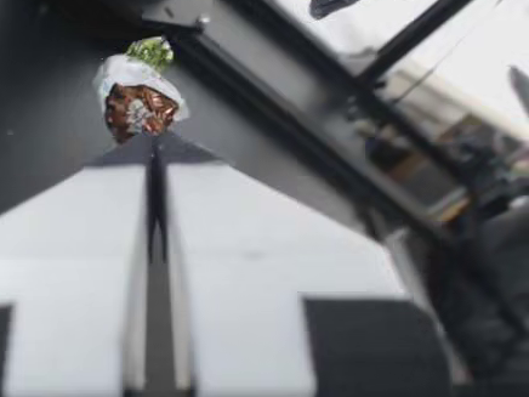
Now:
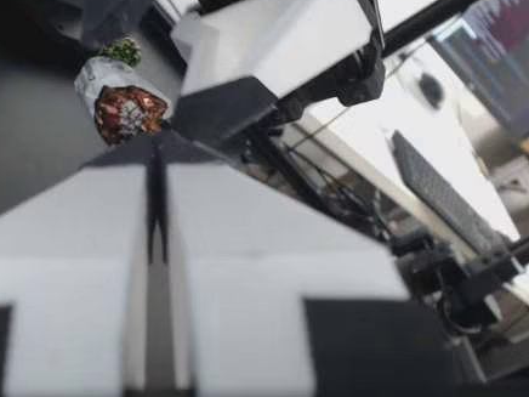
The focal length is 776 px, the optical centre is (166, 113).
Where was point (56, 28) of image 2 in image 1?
[137, 13]
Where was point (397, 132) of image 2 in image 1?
[515, 67]
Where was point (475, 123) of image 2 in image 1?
out of view
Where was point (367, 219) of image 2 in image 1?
[487, 163]
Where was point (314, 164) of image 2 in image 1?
[426, 113]
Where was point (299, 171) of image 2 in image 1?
[408, 123]
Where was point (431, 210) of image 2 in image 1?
out of view
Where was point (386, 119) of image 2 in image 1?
[500, 54]
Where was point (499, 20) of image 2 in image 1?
out of view
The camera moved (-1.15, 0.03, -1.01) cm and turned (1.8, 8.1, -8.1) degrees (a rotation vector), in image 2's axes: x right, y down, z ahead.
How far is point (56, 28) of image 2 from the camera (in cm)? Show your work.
In image 1: (137, 13)
Lens distortion: small
Corrected for the turn = (137, 13) rotated by (-1.8, -8.1, 8.1) degrees = (39, 25)
Parallax in x = 39 − 56 = -17 px
Pixels from centre = 39 − 166 = -127 px
Depth = (focal length × move right − pixels from centre × move ahead) / parallax = (776 × (-1.15) − (-127) × (-1.01)) / (-17) = (-892.4 − 128.27) / (-17) = -1020.67 / (-17) = 60.0 cm
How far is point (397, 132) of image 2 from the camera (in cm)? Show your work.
In image 1: (515, 67)
Lens distortion: small
Corrected for the turn = (515, 67) rotated by (-1.8, -8.1, 8.1) degrees = (392, 133)
Parallax in x = 392 − 397 = -5 px, too small to triangulate
Depth ≈ 136.6 cm
